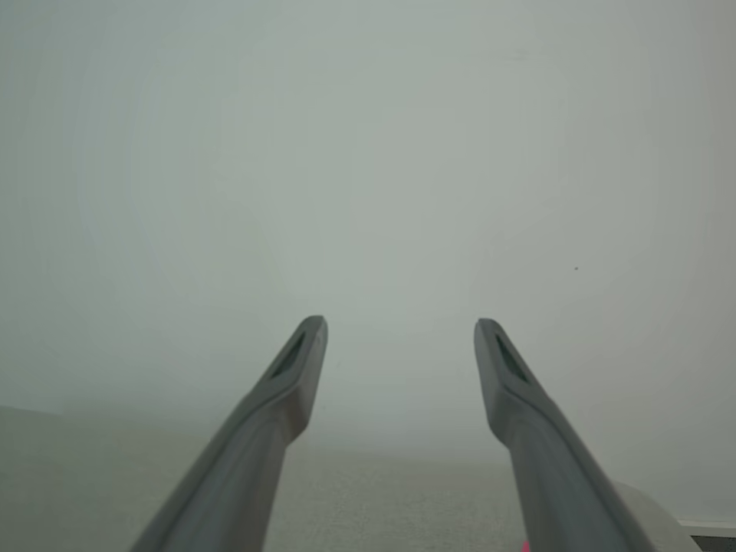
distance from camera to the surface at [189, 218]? It's roughly 68.3 cm from the lens.
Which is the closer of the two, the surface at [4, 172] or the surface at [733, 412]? The surface at [733, 412], it seems.
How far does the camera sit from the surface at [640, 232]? 50.8 cm.
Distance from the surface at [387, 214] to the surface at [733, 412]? roughly 63.7 cm
